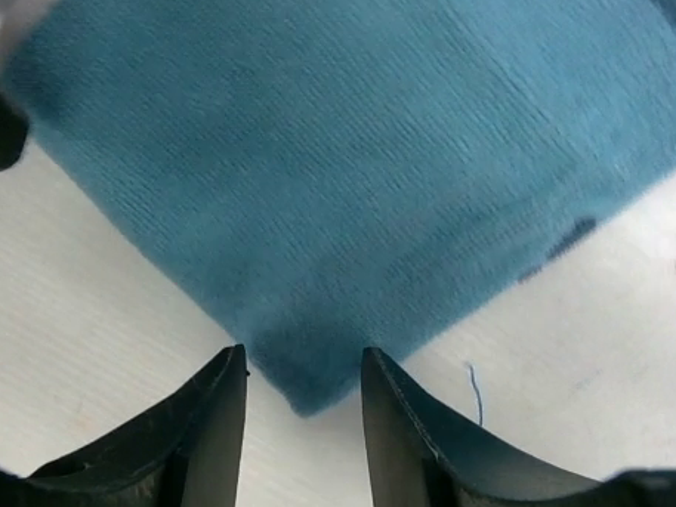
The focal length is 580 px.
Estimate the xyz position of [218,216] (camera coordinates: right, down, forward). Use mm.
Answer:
(-29, -9, 143)

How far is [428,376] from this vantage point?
17.9 cm

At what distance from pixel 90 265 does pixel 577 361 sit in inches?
5.88

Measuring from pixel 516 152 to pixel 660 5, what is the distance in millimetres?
41

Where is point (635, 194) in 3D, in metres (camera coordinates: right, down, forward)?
(0.070, -0.014, 0.141)

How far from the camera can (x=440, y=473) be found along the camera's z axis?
0.070 m

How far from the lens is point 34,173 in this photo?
164 millimetres

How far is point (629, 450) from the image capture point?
18.5cm

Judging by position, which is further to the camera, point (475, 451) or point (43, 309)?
point (43, 309)

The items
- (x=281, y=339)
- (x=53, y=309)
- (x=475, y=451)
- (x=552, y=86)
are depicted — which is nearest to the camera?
(x=475, y=451)

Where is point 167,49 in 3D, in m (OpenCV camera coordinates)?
(-0.038, -0.045, 0.130)

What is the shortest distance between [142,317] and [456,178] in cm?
10.3

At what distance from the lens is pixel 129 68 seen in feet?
0.428

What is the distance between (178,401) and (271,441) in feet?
0.308

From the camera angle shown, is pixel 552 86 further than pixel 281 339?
No

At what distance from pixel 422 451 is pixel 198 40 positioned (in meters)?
0.099

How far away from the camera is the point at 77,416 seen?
0.187 m

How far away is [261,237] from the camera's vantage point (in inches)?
5.67

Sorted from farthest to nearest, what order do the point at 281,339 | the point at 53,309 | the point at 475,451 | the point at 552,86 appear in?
the point at 53,309, the point at 281,339, the point at 552,86, the point at 475,451

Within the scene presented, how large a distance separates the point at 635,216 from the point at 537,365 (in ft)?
0.166

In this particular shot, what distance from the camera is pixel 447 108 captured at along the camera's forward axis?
13.3cm

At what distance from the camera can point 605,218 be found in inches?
5.61

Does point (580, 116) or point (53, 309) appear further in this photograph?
point (53, 309)
